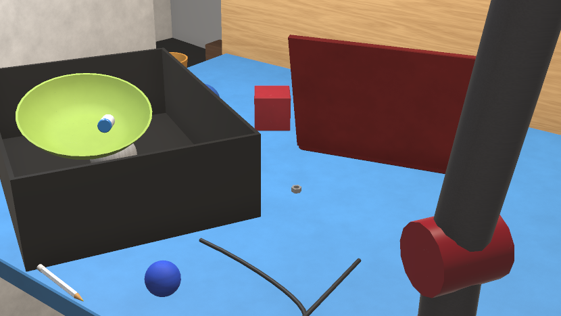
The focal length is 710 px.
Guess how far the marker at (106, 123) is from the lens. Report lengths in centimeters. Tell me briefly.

Close to 93.2 cm.

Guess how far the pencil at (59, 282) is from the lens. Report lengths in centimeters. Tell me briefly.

Close to 79.4 cm.

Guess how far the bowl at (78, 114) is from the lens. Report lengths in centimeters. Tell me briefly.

Close to 102.1 cm.

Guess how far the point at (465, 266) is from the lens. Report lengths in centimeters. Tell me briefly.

Close to 59.4 cm.

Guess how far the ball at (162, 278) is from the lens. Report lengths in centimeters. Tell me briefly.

Close to 76.1 cm.

